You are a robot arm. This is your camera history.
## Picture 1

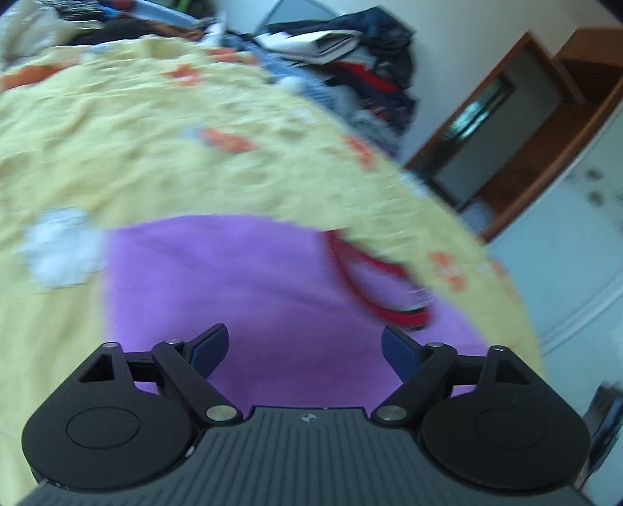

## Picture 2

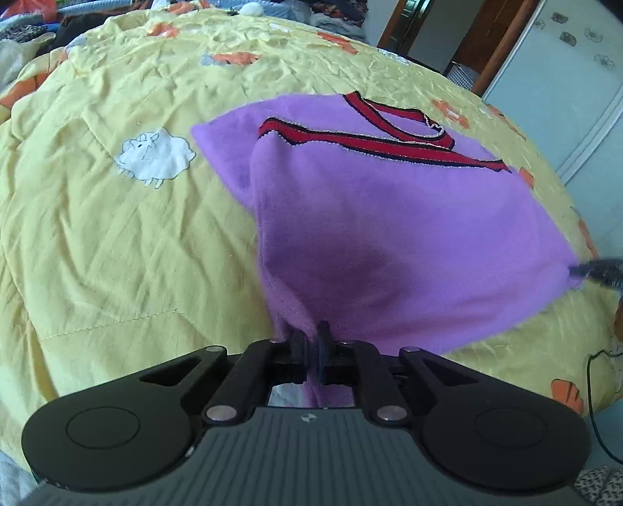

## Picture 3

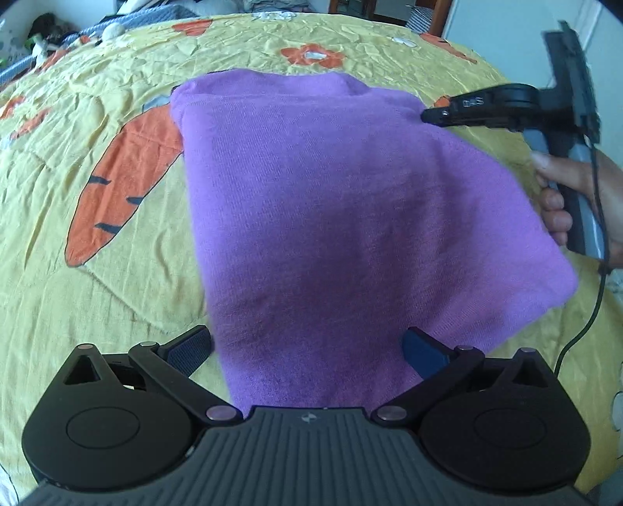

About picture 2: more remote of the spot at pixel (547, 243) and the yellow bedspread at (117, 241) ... The spot at pixel (547, 243)
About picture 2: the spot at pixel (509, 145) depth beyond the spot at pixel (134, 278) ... 15.5 in
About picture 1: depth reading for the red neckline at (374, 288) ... 11.8 in
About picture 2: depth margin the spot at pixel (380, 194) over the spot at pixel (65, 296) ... 4.2 in
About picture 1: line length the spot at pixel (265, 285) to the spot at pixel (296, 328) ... 1.6 in
